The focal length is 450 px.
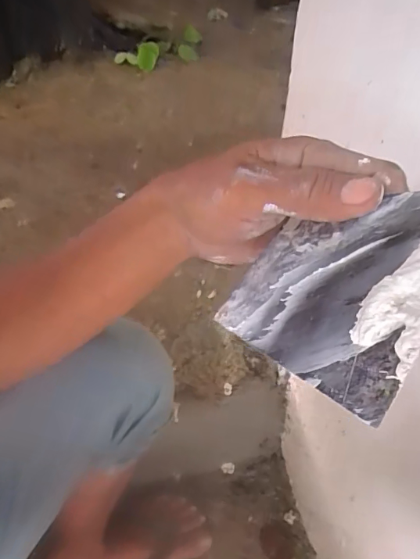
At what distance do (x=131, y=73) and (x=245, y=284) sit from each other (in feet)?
3.327

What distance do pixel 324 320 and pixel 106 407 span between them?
0.818ft

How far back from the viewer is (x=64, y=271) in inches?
12.00

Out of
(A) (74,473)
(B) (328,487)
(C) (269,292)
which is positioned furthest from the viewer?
(B) (328,487)

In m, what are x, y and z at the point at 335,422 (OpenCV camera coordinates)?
(0.126, 0.143, 0.427)

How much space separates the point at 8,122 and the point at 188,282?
550 mm

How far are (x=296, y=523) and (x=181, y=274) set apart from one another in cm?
43.0

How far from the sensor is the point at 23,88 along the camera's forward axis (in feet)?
3.318

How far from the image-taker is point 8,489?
38.8 cm

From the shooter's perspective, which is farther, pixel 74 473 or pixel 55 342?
pixel 74 473

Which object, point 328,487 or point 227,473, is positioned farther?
point 227,473

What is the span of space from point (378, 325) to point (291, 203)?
76 millimetres

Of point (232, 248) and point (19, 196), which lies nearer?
point (232, 248)

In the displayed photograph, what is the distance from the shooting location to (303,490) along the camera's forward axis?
61.7cm

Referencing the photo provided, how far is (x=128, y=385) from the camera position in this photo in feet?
1.171

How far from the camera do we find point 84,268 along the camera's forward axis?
296 millimetres

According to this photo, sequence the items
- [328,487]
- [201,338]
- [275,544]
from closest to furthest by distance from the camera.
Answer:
[328,487] → [201,338] → [275,544]

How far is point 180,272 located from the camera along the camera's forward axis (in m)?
0.705

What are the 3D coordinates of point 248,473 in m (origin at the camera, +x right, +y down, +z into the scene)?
(0.066, 0.323, 0.723)

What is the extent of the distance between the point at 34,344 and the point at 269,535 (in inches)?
21.46

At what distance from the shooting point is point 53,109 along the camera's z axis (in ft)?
3.201

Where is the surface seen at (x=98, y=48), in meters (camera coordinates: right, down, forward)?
(-0.261, -0.554, 1.154)

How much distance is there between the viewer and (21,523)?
382mm
